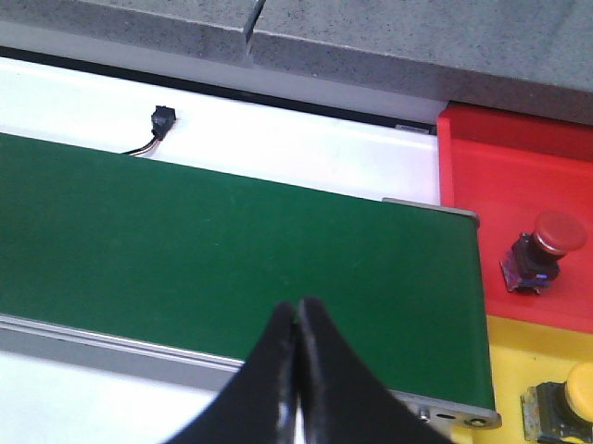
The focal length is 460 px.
Operator: Tapping the yellow button at (579, 383) on its left edge sends it which way, away from the centre or toward the centre of the image?
Robot: away from the centre
Operator: Suppose a grasp at the current spot misses the yellow button at (579, 383). Seen from the camera, which side of the empty grasp is the yellow button at (579, 383) on, left or right?
Robot: right
Operator: In standard image coordinates, where y grows downward, which of the domed red button at (559, 233) or the yellow button at (579, 383) has the smaller y value?
Robot: the domed red button
Operator: Going by the picture, should the domed red button at (559, 233) be shifted right or left to make it less off-centre?
Robot: left
